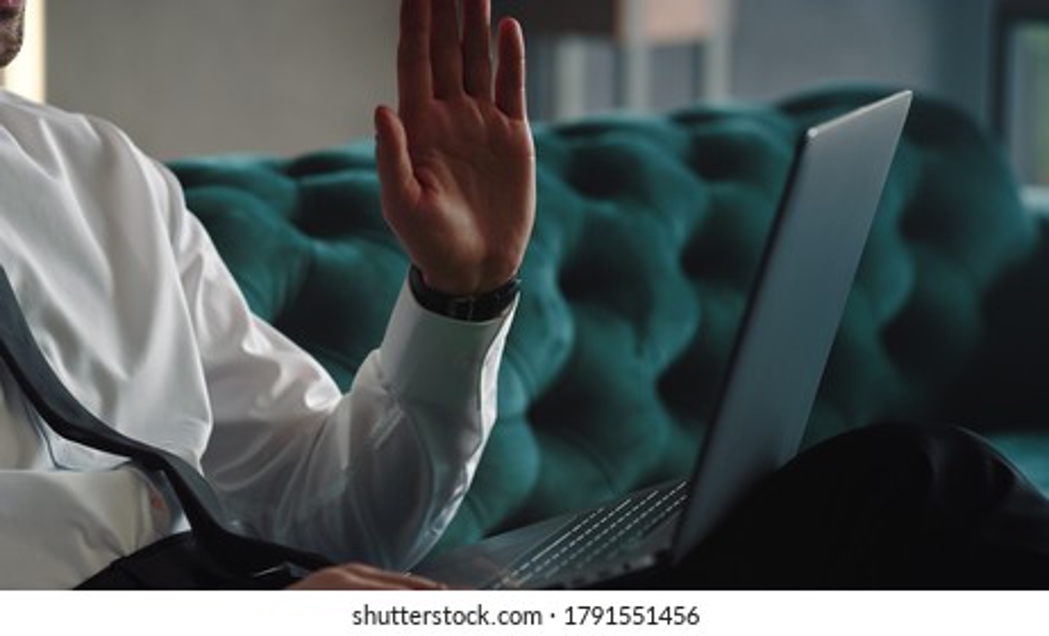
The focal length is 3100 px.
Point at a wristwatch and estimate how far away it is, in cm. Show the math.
Position in the image: (464, 303)
Edge pixels: (412, 291), (512, 303)
Span in the image = √((512 - 412)² + (303 - 291)²) = 101 px
Physical span ≈ 6.5 cm
Depth = focal length · physical span / span in the image = 3100 · 6.5 / 101 = 199.5 cm
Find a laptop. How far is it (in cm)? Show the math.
Position in the image: (743, 391)
Edge pixels: (571, 587), (907, 91)
Span in the image = √((907 - 571)² + (587 - 91)²) = 599 px
Physical span ≈ 34.2 cm
Depth = focal length · physical span / span in the image = 3100 · 34.2 / 599 = 177.0 cm
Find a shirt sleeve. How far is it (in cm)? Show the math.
Position in the image: (332, 437)
Edge pixels: (200, 346), (464, 487)
Span in the image = √((464 - 200)² + (487 - 346)²) = 299 px
Physical span ≈ 20.1 cm
Depth = focal length · physical span / span in the image = 3100 · 20.1 / 299 = 208.4 cm
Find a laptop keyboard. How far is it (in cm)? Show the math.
Position in the image: (596, 537)
Edge pixels: (496, 589), (686, 489)
Span in the image = √((686 - 496)² + (589 - 489)²) = 215 px
Physical span ≈ 12.7 cm
Depth = focal length · physical span / span in the image = 3100 · 12.7 / 215 = 183.1 cm
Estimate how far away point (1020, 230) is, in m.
2.916
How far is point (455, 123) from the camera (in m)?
1.999
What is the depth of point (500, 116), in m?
1.999
